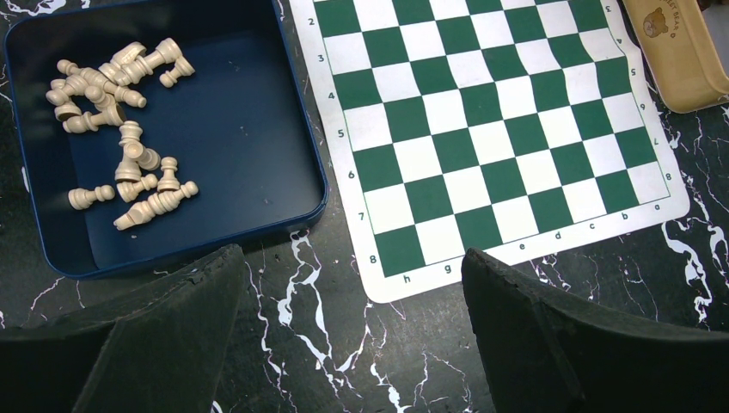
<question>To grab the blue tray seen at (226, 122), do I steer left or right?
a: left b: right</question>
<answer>a: left</answer>
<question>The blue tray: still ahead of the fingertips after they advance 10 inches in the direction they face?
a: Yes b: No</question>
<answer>b: No</answer>
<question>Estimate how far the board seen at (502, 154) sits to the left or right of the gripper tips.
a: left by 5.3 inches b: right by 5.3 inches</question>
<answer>b: right by 5.3 inches</answer>
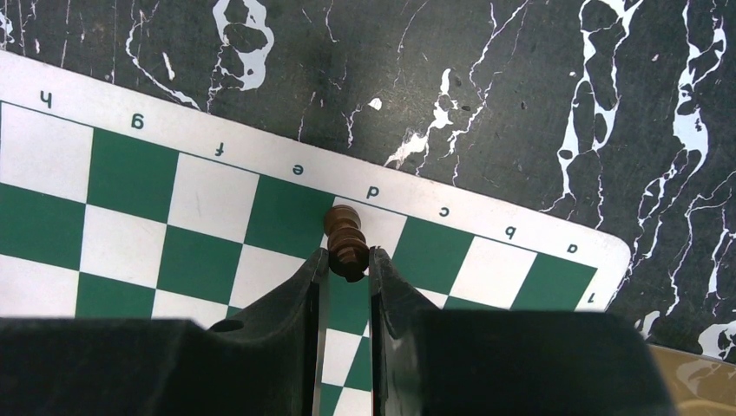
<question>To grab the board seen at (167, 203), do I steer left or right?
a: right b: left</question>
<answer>b: left</answer>
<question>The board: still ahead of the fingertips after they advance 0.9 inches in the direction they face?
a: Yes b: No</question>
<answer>a: Yes</answer>
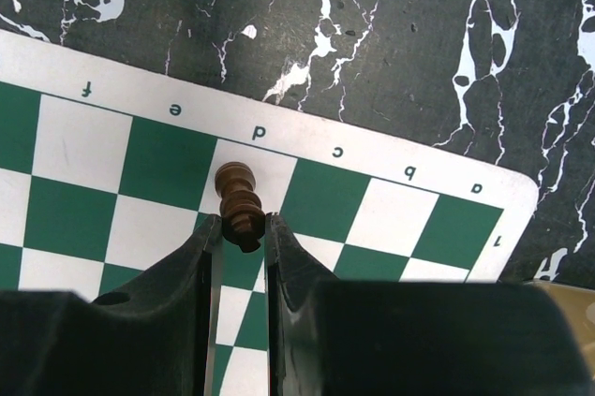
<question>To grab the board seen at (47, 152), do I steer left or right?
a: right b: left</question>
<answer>b: left</answer>
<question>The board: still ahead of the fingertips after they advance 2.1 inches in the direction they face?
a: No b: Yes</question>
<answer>a: No</answer>
